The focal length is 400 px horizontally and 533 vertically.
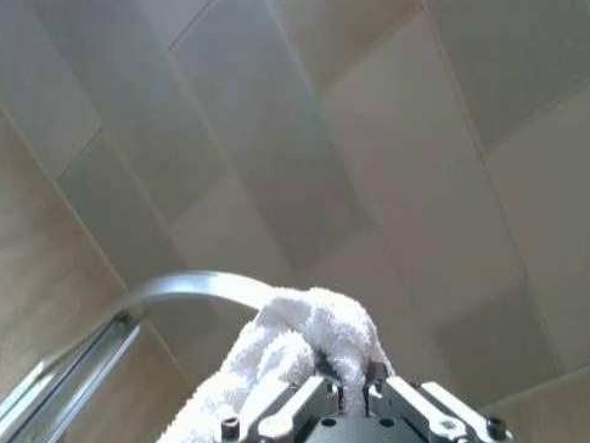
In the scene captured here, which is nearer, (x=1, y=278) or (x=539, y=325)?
(x=539, y=325)

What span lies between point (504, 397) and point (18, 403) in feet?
4.15

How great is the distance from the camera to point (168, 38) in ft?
3.39

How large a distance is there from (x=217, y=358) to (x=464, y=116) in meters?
0.93

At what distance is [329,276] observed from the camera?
3.593ft

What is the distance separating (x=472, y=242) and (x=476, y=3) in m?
0.41

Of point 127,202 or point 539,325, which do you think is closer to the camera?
point 539,325

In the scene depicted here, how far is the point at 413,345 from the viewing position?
42.94 inches

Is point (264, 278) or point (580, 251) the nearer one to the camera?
point (580, 251)

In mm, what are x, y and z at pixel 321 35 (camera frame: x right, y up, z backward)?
(63, 314, -905)

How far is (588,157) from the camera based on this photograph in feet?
2.68

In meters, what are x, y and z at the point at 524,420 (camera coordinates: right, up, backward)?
(0.620, -0.402, -0.995)

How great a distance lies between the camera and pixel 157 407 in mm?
1267

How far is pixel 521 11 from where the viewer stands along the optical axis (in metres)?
0.77

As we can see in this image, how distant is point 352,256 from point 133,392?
0.74 metres

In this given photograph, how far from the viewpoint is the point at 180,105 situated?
1080 mm

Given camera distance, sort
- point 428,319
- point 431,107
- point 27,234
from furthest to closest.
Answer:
point 27,234, point 428,319, point 431,107

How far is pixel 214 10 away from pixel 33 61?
60.8 cm

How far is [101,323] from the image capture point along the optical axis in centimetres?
88.7

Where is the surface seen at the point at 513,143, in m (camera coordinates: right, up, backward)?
(0.493, 0.133, -0.852)

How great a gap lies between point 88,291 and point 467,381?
1178 millimetres

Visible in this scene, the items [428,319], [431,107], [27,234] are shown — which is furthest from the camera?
[27,234]

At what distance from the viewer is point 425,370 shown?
110.6cm
